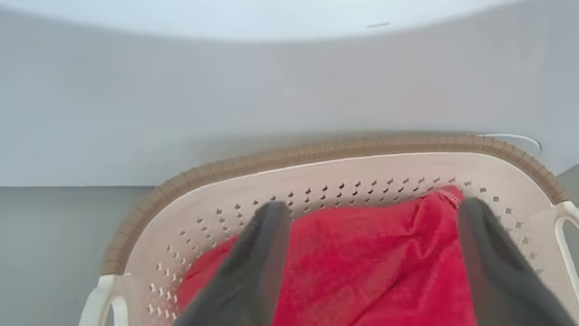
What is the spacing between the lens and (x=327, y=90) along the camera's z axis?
240 mm

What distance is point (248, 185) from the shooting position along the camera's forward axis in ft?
0.892

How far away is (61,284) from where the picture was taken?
1.198 feet

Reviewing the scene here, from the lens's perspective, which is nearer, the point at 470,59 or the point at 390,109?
the point at 470,59

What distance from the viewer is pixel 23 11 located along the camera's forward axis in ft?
0.623

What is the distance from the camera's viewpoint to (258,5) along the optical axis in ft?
0.642

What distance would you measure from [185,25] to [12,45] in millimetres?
76

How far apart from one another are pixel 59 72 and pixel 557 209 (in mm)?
272

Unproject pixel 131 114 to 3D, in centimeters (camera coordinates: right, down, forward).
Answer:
(-8.9, -2.8, 26.8)

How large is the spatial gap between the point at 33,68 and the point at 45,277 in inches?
7.91

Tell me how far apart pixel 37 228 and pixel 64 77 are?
191 mm

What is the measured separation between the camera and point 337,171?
0.281 m

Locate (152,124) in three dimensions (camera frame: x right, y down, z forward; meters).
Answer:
(-0.081, -0.024, 0.281)

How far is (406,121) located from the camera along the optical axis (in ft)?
0.910

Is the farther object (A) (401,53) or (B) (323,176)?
(B) (323,176)

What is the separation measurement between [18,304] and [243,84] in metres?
0.256

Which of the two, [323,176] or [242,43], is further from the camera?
[323,176]

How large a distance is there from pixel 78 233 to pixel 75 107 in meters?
0.150

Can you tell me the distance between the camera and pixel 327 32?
0.644 ft

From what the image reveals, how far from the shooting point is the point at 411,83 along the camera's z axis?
0.765ft

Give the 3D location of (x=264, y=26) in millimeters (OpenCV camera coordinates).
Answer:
(-11, -61, 199)
